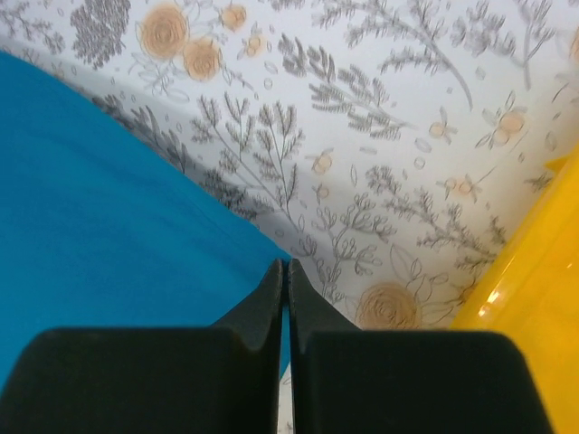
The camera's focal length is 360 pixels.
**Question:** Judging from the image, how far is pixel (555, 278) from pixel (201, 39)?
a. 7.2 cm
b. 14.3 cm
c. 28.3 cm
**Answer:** c

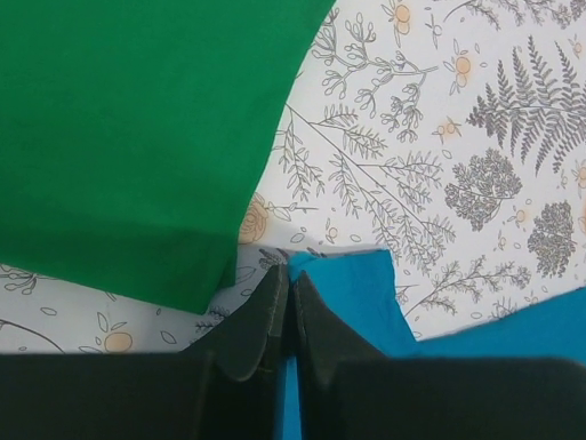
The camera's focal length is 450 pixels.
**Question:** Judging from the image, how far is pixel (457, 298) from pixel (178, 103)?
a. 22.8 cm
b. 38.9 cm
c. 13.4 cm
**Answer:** a

